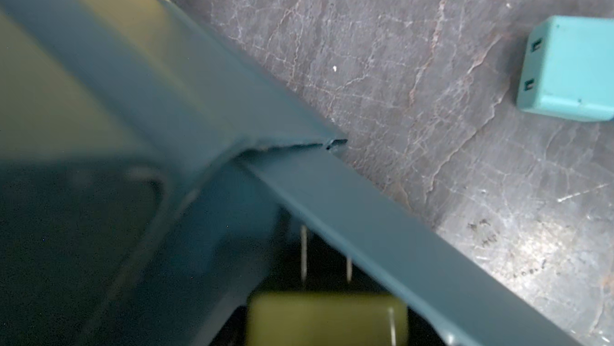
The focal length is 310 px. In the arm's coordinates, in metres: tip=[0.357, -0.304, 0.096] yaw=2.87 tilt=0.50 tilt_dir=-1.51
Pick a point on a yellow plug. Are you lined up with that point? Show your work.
Yellow plug: pixel (325, 337)
Going straight down, the gripper lands at: (325, 318)
Error right in the image: about 0.003 m
Error up in the image: about 0.006 m, ignoring height (the point only appears below the landing spot because of the viewpoint)
Image right, in the arm's axes = (cos(yaw), sin(yaw)) = (cos(2.87), sin(2.87)) = (-0.963, 0.268)
Image up, in the arm's axes = (-sin(yaw), cos(yaw)) = (-0.268, -0.963)
Move = error right * image right + error up * image up = 0.003 * (-0.963, 0.268) + 0.006 * (-0.268, -0.963) = (-0.004, -0.005) m
Goal = tip + move = (0.357, -0.304) + (-0.004, -0.005) = (0.353, -0.309) m
Length of the move = sqrt((-0.004)^2 + (-0.005)^2) = 0.006 m
Lined up (within 0.02 m)? 0.006 < 0.02, so yes
